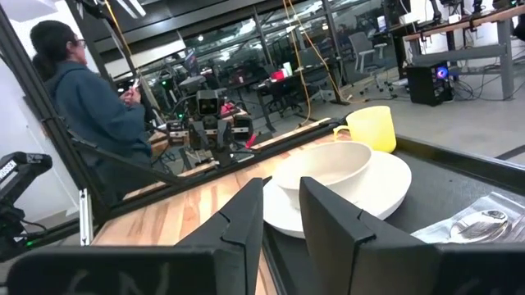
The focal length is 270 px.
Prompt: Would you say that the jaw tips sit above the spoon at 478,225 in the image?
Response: yes

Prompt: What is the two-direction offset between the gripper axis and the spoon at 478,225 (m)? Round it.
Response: right: 0.24 m, down: 0.14 m

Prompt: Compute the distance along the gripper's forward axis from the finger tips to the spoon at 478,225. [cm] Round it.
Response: 16 cm

